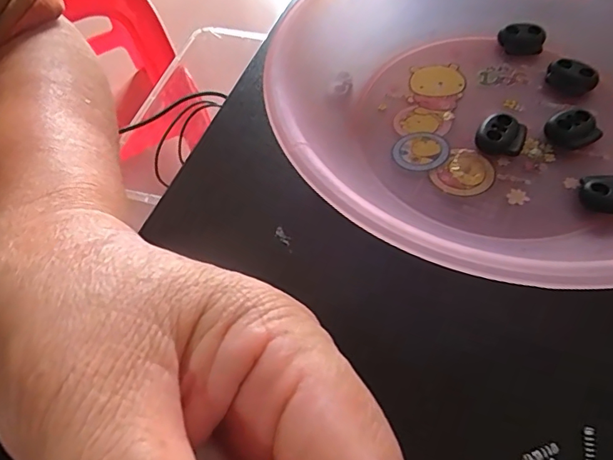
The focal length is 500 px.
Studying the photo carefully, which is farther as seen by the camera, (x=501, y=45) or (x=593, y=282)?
(x=501, y=45)

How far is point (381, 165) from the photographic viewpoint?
21.3 centimetres

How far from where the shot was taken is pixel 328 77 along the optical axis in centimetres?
23.6

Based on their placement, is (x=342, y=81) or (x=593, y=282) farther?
(x=342, y=81)

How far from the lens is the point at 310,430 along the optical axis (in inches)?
3.40

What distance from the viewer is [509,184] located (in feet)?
0.66

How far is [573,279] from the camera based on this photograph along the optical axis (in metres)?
0.14

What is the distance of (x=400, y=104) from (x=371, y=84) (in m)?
0.02

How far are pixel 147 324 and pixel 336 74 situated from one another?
17.6 cm

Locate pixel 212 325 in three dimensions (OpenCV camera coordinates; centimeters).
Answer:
(-1.9, 1.9, 9.9)

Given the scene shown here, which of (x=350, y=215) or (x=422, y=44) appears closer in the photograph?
(x=350, y=215)

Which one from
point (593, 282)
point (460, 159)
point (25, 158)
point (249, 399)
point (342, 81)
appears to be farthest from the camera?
point (342, 81)

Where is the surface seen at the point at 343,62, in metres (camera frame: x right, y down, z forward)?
(0.018, -0.081, 0.242)

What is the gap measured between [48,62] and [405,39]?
16.9cm

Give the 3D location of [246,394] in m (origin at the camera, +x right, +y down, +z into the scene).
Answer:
(-0.011, 0.031, 0.095)

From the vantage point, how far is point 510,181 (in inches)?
7.97

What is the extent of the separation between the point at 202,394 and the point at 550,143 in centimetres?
18.2

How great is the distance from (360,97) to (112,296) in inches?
6.68

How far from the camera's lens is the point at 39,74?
0.21m

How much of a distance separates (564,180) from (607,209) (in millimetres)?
20

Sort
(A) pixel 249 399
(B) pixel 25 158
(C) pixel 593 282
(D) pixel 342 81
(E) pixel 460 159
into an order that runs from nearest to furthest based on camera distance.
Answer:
(A) pixel 249 399, (C) pixel 593 282, (B) pixel 25 158, (E) pixel 460 159, (D) pixel 342 81

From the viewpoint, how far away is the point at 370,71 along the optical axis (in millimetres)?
246

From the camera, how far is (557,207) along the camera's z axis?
19.6 centimetres
